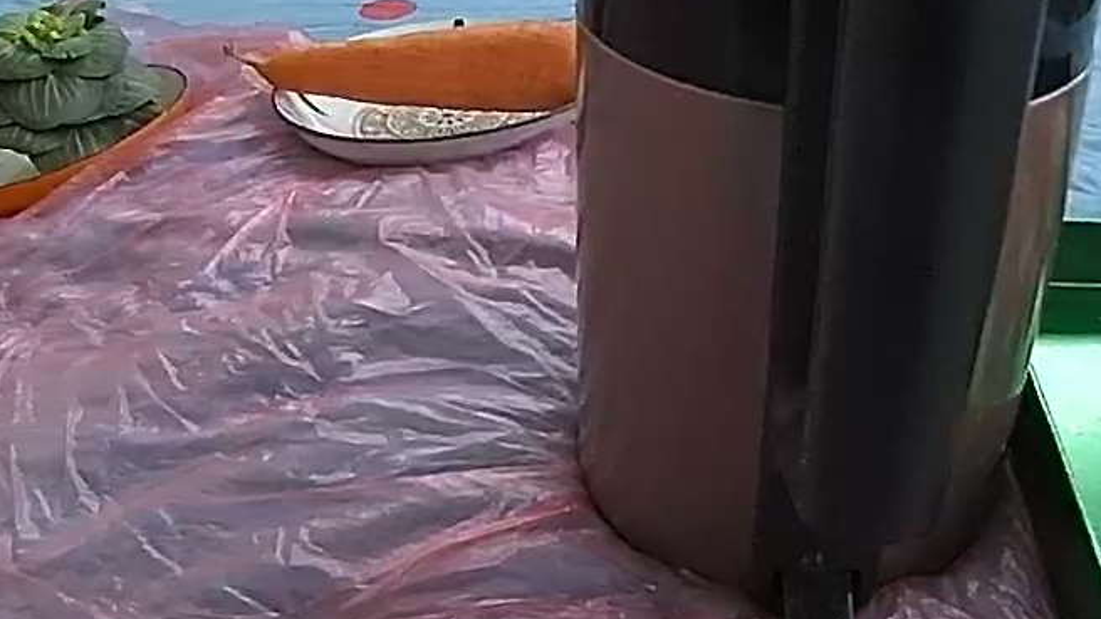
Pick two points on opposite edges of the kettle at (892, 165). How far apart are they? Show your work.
Actual span: about 12.4 cm
Opposite edges: (577, 166), (1069, 165)
Span in the image = sqrt((1069 - 577)^2 + (166 - 165)^2) = 492 px
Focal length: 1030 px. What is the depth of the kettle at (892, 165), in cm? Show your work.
Distance from the camera = focal length * actual span / span in the image = 1030 * 12.4 / 492 = 26.0 cm
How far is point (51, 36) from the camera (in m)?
0.485
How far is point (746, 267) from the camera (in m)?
0.240
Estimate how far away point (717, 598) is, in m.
0.295
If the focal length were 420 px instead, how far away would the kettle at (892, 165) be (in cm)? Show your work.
Distance from the camera = focal length * actual span / span in the image = 420 * 12.4 / 492 = 10.6 cm
